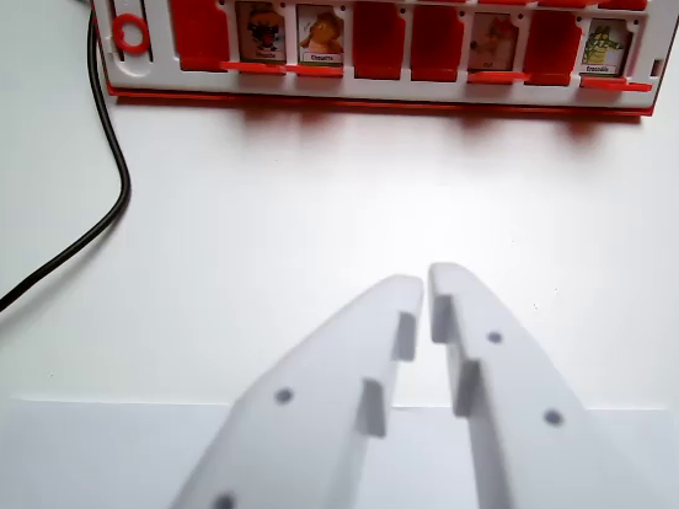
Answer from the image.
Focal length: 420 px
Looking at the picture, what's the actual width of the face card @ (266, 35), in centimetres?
2.5cm
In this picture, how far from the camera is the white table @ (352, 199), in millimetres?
230mm
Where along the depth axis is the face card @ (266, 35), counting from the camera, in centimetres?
23.3cm
